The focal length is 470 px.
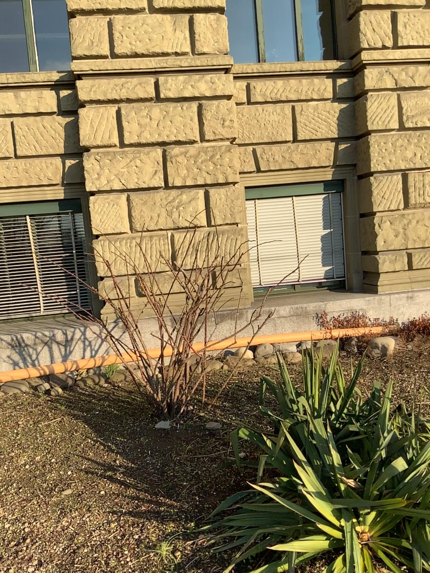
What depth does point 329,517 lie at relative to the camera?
6.68 feet

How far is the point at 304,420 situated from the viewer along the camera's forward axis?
2410 mm

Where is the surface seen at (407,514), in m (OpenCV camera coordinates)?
(0.76, 0.92, 1.86)

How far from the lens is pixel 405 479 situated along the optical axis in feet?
6.23

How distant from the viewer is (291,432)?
250 centimetres

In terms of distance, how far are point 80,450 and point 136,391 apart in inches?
46.5

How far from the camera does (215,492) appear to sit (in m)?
2.70

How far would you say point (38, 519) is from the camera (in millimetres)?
2549

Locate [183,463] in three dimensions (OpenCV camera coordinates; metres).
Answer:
(-0.19, 1.17, 3.04)

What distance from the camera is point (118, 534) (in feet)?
7.79

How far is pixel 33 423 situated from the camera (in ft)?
12.9

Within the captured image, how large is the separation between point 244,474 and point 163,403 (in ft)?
3.98

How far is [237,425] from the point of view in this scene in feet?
11.6

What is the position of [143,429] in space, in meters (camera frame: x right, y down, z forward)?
(-0.54, 1.14, 3.61)
